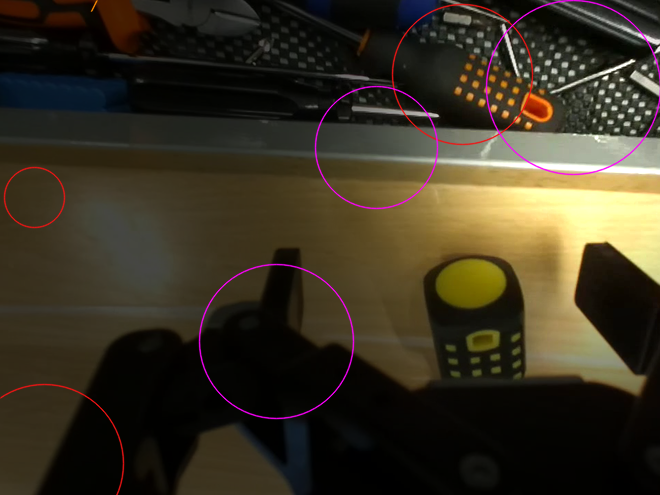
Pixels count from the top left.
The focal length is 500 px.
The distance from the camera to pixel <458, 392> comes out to ninety-two millimetres.
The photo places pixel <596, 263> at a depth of one hundred forty-five millimetres.
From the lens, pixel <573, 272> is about one hundred ninety-one millimetres away.
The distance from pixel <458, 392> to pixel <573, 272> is one hundred twenty-three millimetres.
